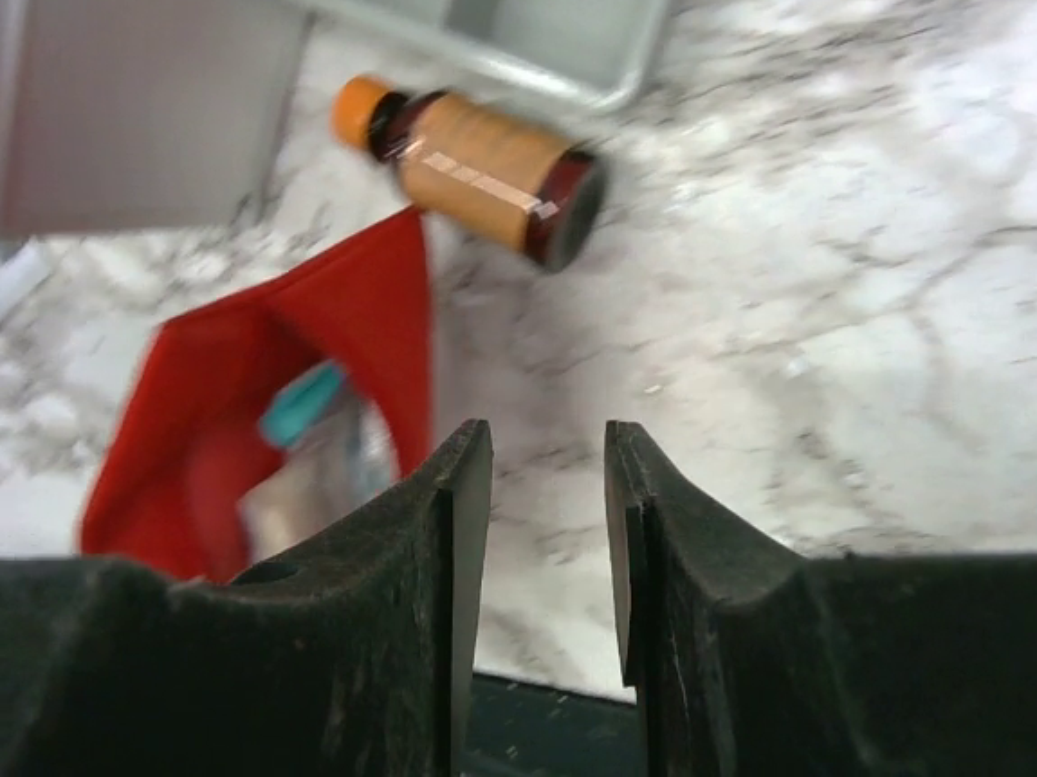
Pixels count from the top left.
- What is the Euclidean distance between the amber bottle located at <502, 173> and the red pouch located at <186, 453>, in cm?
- Around 12.5 cm.
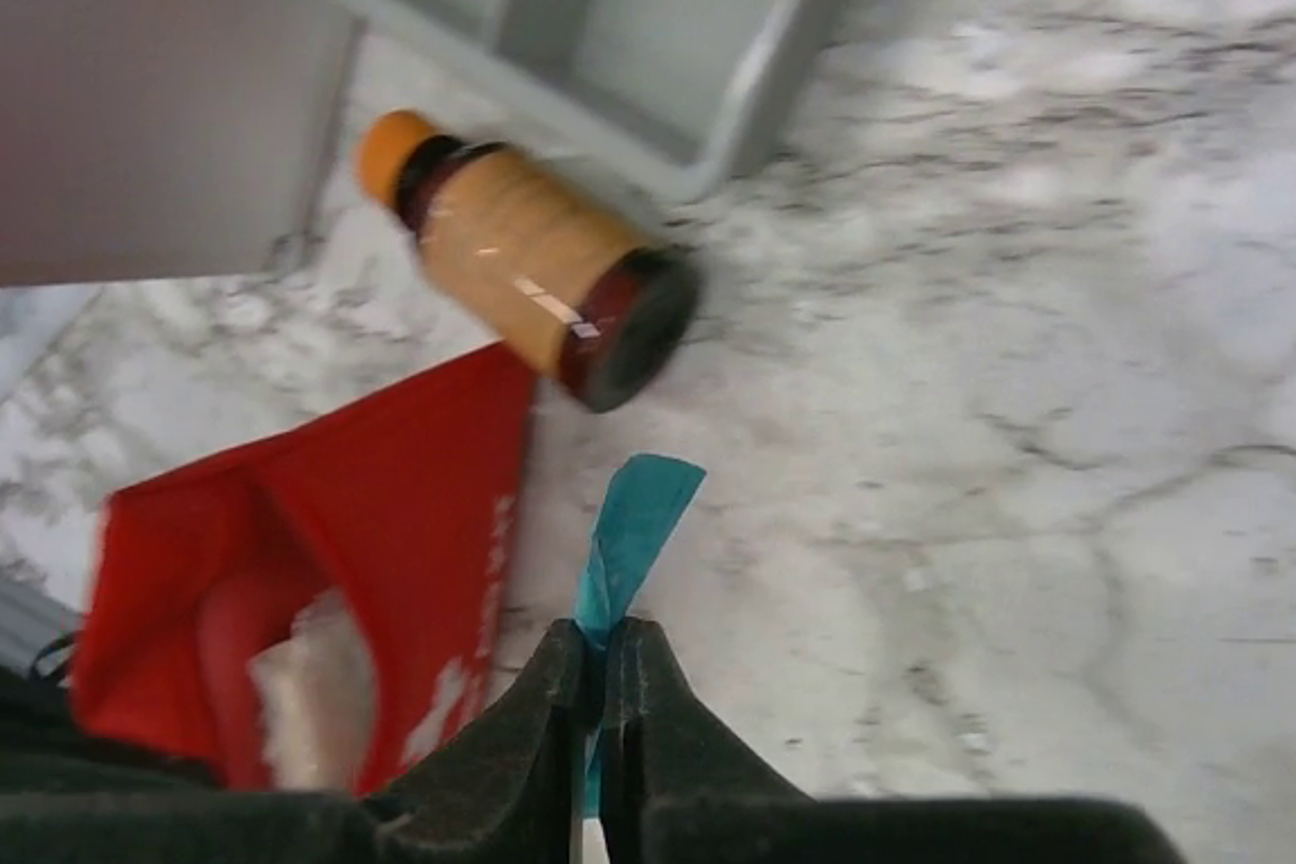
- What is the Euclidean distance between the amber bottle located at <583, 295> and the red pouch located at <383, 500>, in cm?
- Around 6.8 cm.
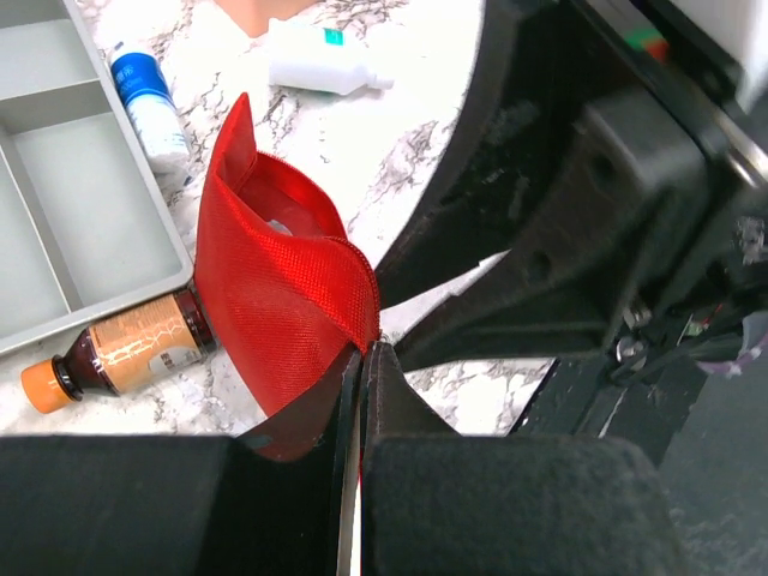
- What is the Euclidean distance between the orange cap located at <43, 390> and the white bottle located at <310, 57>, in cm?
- Around 27.7 cm.
